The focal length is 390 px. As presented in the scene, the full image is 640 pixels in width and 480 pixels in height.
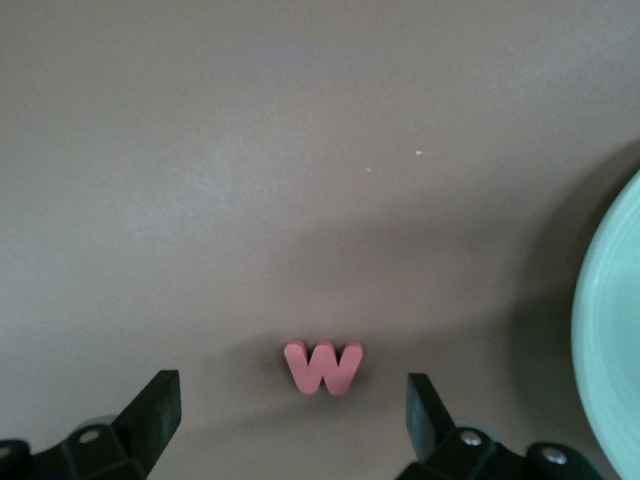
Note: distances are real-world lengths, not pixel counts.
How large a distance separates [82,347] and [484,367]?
0.20m

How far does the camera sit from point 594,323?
0.16 meters

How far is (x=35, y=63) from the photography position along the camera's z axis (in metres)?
0.19

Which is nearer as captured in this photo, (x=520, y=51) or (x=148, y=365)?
(x=520, y=51)

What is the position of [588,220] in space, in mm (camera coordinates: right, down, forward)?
(118, -9, 171)

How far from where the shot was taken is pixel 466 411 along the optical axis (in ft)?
0.60

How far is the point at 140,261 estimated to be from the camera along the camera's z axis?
0.631 feet

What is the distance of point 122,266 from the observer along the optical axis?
193 millimetres

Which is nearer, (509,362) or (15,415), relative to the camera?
(509,362)

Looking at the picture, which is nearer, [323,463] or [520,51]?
[520,51]

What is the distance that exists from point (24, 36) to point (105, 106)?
0.05 meters

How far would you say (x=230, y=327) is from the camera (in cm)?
19.1

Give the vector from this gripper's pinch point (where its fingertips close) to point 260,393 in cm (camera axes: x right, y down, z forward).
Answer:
(-2.0, 1.6, 2.8)

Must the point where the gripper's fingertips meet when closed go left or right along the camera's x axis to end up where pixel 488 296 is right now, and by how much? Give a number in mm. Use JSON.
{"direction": "right", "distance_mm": 87}

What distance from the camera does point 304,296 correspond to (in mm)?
186

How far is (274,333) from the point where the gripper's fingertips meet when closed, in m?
0.03

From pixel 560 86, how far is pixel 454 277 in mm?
96

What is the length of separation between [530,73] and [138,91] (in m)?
0.18

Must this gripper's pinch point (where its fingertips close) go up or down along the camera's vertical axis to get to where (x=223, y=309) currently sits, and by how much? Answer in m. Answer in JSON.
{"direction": "up", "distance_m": 0.026}

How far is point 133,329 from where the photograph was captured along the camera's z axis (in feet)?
0.64

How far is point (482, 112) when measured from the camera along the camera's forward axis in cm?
17.2

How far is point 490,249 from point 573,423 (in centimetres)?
9.0

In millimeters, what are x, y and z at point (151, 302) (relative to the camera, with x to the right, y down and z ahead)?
(-86, 31, 193)

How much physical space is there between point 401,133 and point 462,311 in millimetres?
87

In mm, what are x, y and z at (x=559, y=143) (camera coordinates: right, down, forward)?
(105, -43, 170)
